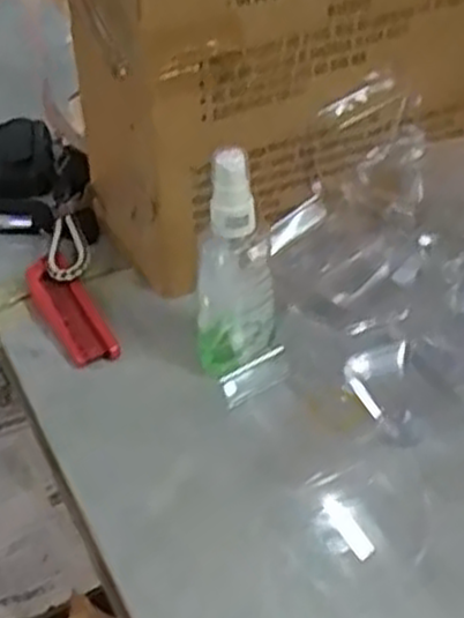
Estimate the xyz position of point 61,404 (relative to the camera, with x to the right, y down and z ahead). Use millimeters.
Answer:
(-98, 55, 518)

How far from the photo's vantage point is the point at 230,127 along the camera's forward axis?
1.823 feet

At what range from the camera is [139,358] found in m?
0.550

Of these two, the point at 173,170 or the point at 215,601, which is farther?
the point at 173,170

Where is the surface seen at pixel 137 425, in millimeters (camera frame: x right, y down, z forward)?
(-53, 65, 507)

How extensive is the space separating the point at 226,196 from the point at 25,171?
303 mm

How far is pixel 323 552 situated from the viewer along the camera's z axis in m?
0.435

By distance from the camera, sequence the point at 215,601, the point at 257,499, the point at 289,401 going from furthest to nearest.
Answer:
the point at 289,401 → the point at 257,499 → the point at 215,601

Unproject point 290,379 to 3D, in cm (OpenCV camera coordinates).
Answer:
(3.3, 4.0, 52.2)

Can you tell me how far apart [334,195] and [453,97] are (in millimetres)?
109

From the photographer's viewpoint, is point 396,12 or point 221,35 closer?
point 221,35

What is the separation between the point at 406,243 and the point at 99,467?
240 millimetres

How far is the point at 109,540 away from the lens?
1.457 ft

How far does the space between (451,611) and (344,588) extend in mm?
46

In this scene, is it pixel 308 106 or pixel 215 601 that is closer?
pixel 215 601

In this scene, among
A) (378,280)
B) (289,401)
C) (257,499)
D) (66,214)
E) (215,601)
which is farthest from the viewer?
(66,214)

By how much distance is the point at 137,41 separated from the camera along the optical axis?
50.3 centimetres

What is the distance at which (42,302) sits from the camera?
596mm

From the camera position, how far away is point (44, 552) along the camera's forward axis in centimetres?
89.0

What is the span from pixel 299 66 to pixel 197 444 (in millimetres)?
238

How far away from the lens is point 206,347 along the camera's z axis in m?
0.545

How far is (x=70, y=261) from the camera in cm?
62.6

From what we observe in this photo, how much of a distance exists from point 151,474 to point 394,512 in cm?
12.3
